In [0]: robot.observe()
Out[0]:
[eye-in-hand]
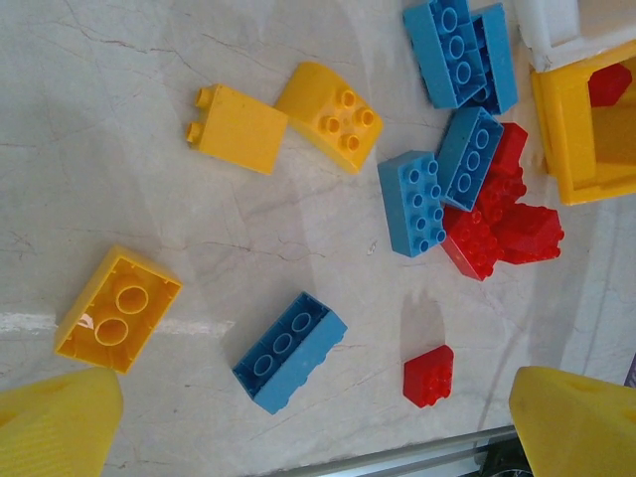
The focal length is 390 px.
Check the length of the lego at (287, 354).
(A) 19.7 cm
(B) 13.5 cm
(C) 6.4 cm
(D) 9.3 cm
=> (C)
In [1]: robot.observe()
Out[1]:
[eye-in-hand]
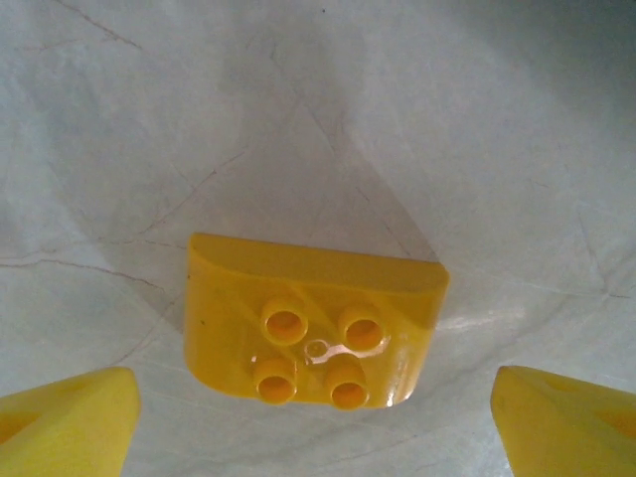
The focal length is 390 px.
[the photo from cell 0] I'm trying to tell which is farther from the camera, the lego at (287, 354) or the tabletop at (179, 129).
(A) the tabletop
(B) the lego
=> (B)
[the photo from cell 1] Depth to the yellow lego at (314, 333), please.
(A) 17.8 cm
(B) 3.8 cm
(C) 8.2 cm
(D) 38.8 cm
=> (C)
